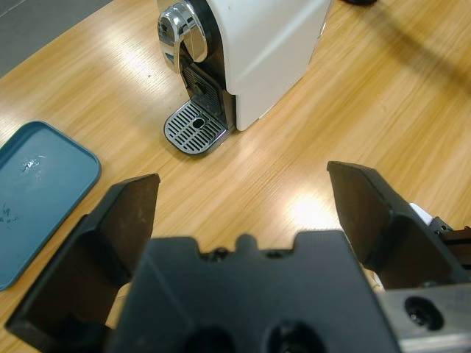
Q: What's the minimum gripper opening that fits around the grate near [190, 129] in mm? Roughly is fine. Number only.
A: 82
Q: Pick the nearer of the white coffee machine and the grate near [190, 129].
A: white coffee machine
